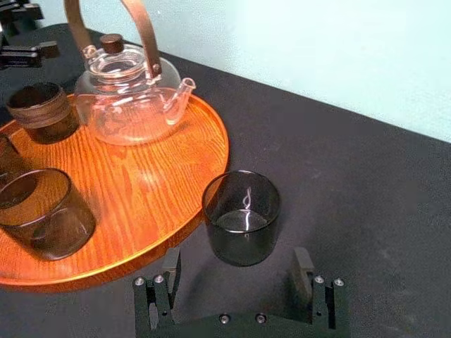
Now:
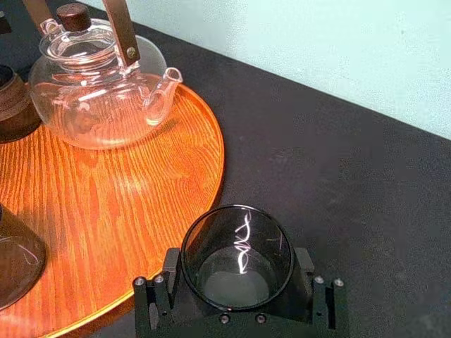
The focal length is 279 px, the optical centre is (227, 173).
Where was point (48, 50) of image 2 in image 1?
[91, 67]
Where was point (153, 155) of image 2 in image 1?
[171, 148]
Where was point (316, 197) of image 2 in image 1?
[302, 174]
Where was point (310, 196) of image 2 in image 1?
[297, 173]
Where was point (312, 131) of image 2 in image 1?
[298, 127]
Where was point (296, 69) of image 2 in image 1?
[284, 80]
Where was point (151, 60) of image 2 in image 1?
[168, 75]
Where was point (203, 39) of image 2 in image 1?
[206, 58]
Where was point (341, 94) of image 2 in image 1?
[322, 98]
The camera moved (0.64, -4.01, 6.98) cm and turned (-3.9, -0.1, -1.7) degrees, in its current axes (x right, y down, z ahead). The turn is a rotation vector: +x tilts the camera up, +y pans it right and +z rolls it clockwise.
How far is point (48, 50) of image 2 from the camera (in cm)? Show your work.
Same point in image 1: (91, 67)
Lens distortion: small
Without the rotation = (91, 67) rotated by (3.9, 0.1, 1.7) degrees = (91, 41)
Parallax in x = 91 - 48 = 43 px
Pixels from centre = 91 - 227 = -136 px
Depth = (focal length * move right - pixels from centre * move ahead) / parallax = (279 * 0.64 - (-136) * 6.98) / 43 = (178.56 - (-949.28)) / 43 = 1127.84 / 43 = 26.2 cm
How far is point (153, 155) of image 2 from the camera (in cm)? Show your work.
Same point in image 1: (171, 148)
Lens distortion: small
Without the rotation = (171, 148) rotated by (3.9, 0.1, 1.7) degrees = (172, 127)
Parallax in y = 127 - 155 = -28 px
Pixels from centre = 127 - 173 = -46 px
Depth = (focal length * move down - pixels from centre * move ahead) / parallax = (279 * (-4.01) - (-46) * 6.98) / (-28) = (-1118.79 - (-321.08)) / (-28) = -797.71 / (-28) = 28.5 cm
